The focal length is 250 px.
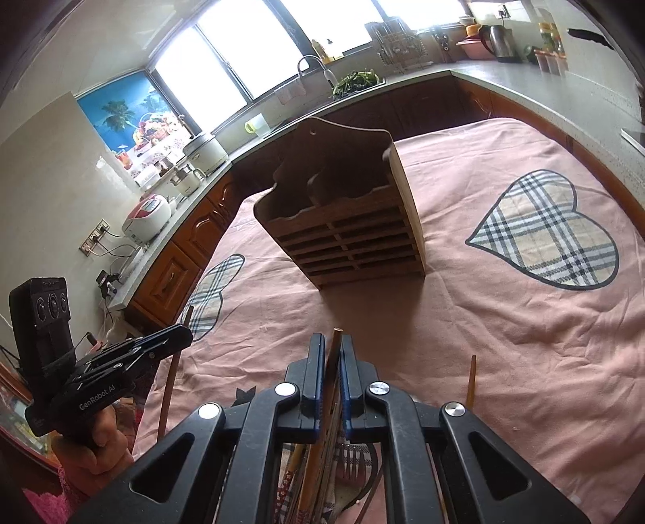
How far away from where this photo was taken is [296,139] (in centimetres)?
23.3

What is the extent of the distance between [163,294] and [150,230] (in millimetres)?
420

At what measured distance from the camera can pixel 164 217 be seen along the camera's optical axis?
3.800 ft

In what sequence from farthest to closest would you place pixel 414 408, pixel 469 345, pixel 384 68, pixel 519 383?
pixel 384 68, pixel 469 345, pixel 519 383, pixel 414 408

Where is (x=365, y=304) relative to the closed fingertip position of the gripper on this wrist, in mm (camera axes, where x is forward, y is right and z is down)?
(142, 41, -6)

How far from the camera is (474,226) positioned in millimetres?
262

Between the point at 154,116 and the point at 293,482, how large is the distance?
2.618 meters

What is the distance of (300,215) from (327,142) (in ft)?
0.270

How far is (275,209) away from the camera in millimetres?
264

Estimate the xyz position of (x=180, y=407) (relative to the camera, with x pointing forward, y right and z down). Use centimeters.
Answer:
(30.1, -23.2, 20.6)

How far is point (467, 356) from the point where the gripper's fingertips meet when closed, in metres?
0.131

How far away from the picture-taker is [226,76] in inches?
59.78

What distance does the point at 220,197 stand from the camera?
4.429 ft

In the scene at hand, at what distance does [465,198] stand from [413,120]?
1069mm

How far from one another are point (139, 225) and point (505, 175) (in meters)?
1.509

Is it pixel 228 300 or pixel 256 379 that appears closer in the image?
pixel 256 379

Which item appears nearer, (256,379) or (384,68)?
(256,379)

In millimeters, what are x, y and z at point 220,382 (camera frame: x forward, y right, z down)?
(292, -144, 143)

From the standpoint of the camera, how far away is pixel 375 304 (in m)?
0.266

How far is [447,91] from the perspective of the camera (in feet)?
2.835

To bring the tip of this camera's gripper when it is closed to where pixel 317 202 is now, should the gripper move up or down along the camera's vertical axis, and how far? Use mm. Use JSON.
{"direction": "up", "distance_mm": 103}

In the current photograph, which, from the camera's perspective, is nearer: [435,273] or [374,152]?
[374,152]

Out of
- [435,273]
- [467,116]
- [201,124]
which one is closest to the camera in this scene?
[435,273]

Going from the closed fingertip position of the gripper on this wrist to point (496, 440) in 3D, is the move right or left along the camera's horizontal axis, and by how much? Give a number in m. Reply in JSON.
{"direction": "right", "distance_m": 0.048}

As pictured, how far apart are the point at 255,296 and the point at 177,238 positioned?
3.158 feet

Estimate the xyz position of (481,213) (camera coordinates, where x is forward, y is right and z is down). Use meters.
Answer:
(0.268, 0.197, -0.081)

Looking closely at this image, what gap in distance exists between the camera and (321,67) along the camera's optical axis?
1275 millimetres
